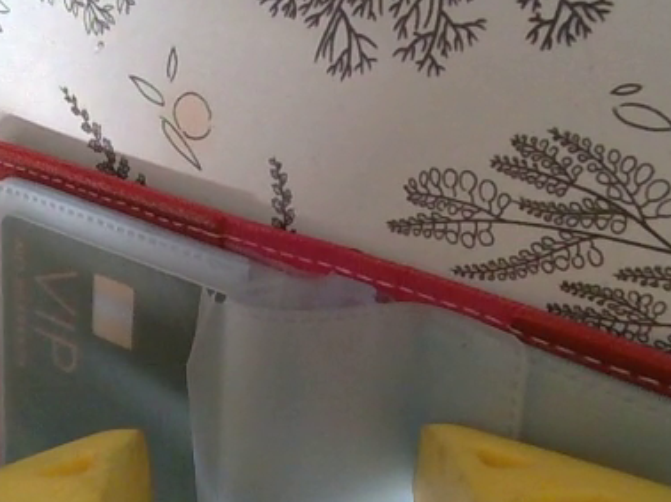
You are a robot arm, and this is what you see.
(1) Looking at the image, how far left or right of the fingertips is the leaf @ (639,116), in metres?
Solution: 0.038 m to the right.
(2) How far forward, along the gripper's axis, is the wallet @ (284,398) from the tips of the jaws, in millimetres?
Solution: 7 mm.
